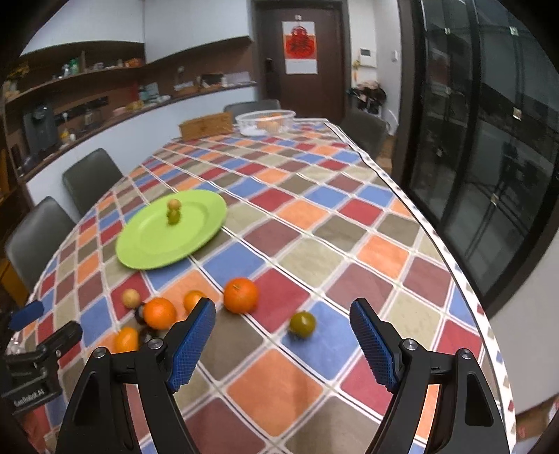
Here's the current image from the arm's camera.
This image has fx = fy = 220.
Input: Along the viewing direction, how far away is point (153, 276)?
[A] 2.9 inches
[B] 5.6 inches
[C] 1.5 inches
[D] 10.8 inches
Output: [D] 10.8 inches
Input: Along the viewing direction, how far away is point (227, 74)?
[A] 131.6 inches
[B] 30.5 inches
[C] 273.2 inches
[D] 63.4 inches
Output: [D] 63.4 inches
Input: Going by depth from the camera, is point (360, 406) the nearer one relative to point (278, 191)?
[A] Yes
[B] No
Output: [A] Yes
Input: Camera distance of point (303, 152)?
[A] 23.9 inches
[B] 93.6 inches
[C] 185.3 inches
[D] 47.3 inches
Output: [A] 23.9 inches
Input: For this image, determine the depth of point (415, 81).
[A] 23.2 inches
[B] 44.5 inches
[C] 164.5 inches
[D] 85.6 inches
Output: [B] 44.5 inches
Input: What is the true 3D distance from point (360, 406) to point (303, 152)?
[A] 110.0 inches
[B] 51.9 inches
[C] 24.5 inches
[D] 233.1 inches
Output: [C] 24.5 inches
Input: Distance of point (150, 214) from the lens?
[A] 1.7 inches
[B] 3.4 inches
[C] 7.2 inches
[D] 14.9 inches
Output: [D] 14.9 inches
